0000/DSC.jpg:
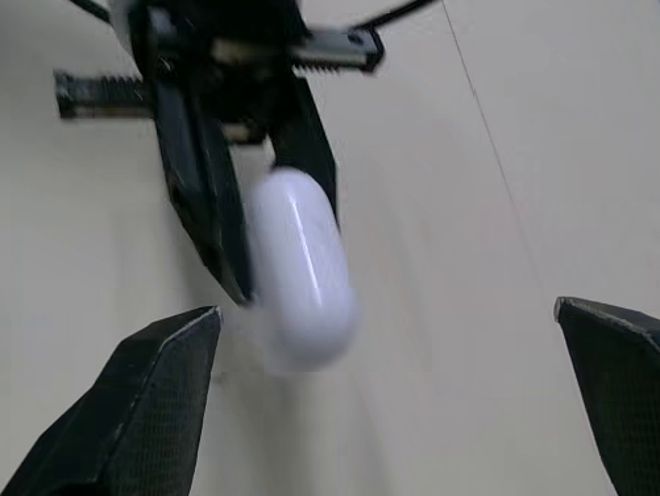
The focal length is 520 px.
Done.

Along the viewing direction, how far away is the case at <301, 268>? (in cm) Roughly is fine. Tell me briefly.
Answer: Approximately 12 cm.
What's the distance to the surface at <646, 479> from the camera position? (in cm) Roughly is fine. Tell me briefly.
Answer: I'd estimate 7 cm.
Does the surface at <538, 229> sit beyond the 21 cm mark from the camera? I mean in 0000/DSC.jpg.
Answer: yes
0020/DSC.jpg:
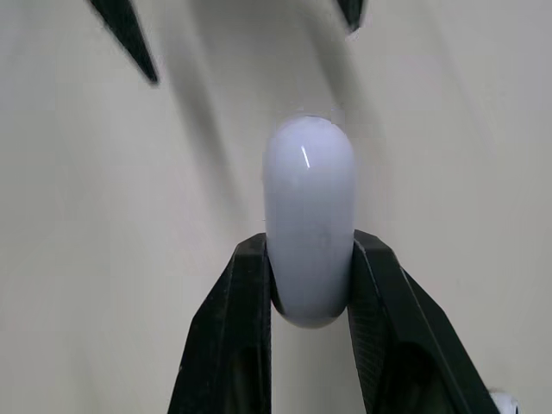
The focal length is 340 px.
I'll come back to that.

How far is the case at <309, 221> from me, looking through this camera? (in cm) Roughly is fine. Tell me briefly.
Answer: I'd estimate 7 cm.
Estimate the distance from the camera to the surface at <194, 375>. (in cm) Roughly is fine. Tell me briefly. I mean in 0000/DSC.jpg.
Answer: Maybe 9 cm.
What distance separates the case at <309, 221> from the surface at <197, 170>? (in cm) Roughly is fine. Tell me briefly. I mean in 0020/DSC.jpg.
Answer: Roughly 13 cm in a straight line.
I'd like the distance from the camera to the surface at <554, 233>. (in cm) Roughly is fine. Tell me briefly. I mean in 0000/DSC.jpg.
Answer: Somewhere near 38 cm.
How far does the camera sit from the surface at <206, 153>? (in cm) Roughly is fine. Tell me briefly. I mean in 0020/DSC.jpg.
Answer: The surface at <206, 153> sits about 19 cm away.
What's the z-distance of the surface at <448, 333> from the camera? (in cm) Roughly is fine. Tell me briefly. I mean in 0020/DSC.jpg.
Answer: About 6 cm.
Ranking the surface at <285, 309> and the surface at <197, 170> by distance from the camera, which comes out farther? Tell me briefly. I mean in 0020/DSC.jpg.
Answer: It would be the surface at <197, 170>.
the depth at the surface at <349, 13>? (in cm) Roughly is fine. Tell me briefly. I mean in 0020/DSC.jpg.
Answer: Somewhere near 12 cm.
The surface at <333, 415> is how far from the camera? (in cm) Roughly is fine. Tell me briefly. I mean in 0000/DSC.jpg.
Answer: 25 cm from the camera.
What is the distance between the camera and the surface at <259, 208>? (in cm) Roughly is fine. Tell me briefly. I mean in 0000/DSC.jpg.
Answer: Somewhere near 14 cm.
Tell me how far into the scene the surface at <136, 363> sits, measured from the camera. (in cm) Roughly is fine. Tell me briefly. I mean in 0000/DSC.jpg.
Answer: The surface at <136, 363> sits about 7 cm away.
